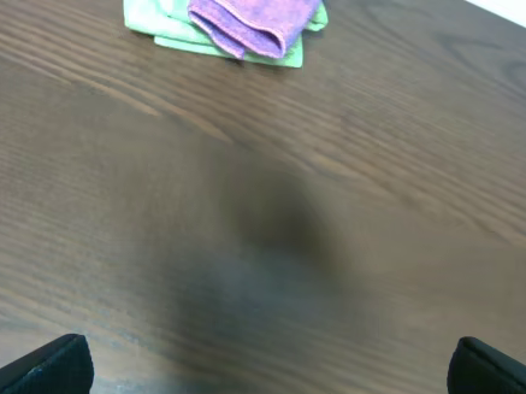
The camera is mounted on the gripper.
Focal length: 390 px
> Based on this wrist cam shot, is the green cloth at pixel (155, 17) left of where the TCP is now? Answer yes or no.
yes
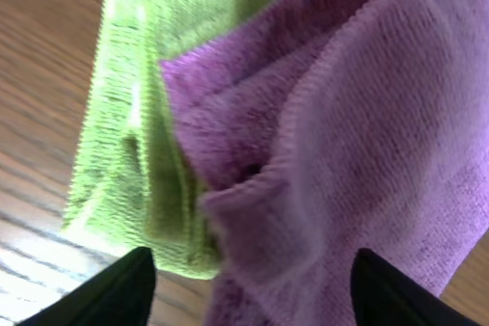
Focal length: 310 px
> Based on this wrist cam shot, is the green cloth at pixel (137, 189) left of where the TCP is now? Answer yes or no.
yes
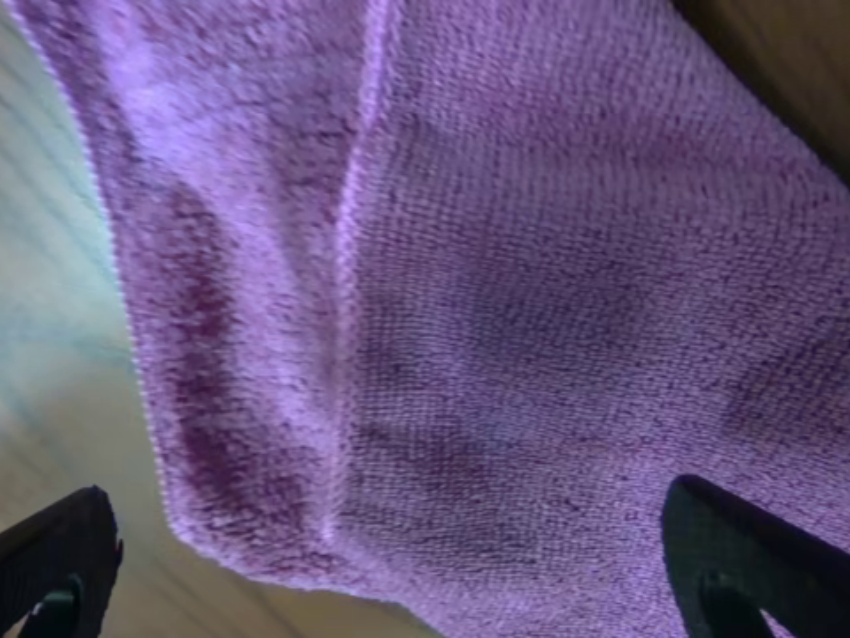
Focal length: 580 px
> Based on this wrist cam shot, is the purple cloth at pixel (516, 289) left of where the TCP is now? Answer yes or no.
no
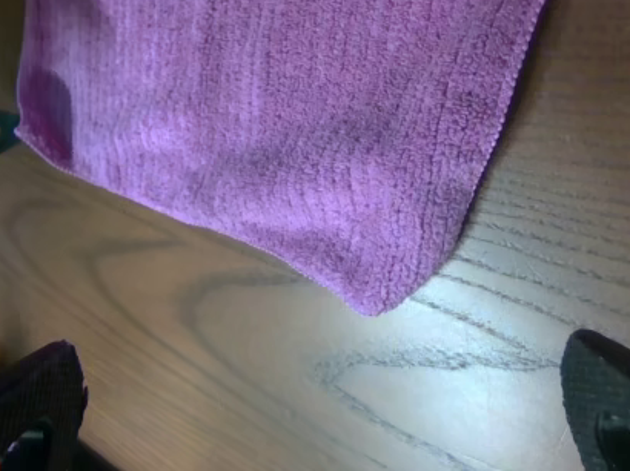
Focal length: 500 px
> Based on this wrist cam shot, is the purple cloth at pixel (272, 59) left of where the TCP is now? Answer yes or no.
yes
